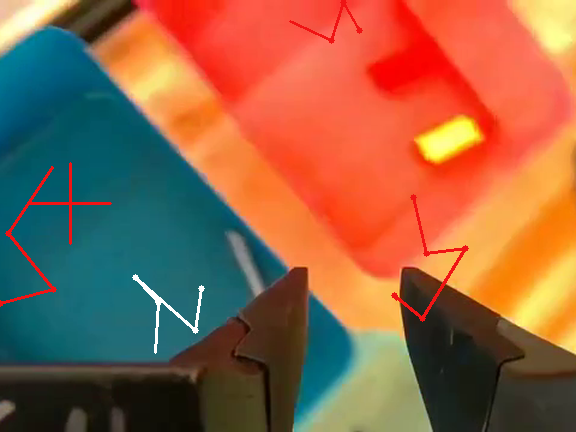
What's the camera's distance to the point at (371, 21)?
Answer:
Looks like 30.1 cm.
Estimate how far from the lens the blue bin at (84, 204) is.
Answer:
The blue bin at (84, 204) sits about 27.9 cm away.
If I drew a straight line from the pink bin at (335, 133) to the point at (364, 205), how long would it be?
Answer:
Around 5.9 cm, point to point.
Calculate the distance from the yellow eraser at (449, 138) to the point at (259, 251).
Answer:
approx 16.9 cm
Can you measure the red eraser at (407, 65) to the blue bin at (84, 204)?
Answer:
It's about 26.0 cm.
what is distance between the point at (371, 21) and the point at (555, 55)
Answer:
Roughly 16.4 cm in a straight line.
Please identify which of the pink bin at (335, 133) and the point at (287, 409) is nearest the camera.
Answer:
the point at (287, 409)
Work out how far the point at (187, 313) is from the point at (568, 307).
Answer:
Close to 30.3 cm.
